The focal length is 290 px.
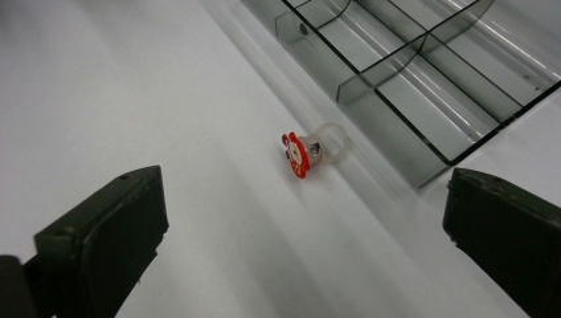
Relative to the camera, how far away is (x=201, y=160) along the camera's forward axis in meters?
0.16

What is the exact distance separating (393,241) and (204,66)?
0.15 metres

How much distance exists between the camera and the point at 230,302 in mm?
134

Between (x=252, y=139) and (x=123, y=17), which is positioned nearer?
(x=252, y=139)

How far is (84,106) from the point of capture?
0.602 feet

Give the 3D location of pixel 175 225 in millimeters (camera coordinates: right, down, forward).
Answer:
(-55, 35, 150)

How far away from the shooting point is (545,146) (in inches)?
5.97

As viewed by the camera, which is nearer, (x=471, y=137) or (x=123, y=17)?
(x=471, y=137)

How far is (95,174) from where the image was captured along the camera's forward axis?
16.5cm

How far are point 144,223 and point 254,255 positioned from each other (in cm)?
7.9

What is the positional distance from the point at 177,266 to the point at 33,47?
0.20 m

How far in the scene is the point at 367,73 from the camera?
150 millimetres

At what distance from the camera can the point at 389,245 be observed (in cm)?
13.8

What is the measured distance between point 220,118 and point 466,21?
16.0 cm

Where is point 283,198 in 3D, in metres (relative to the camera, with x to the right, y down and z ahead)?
(0.002, 0.021, 0.151)

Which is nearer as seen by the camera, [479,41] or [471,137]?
[471,137]

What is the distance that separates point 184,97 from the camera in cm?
18.1

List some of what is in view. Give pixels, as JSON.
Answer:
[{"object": "ring", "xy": [311, 151]}]
